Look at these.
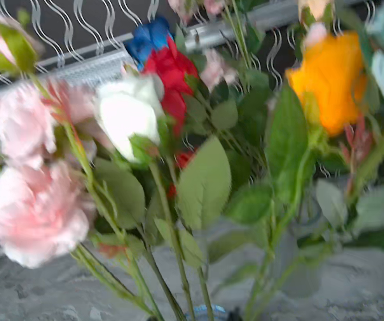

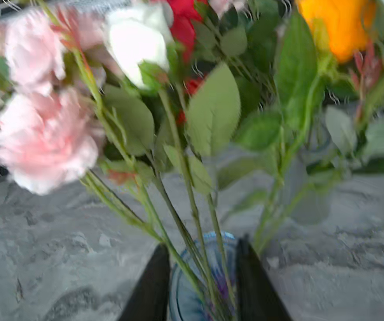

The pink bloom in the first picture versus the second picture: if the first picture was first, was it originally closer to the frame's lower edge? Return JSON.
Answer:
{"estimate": "yes"}
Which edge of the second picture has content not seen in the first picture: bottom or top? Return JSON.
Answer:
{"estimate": "bottom"}
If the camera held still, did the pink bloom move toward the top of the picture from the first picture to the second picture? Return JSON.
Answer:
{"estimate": "yes"}
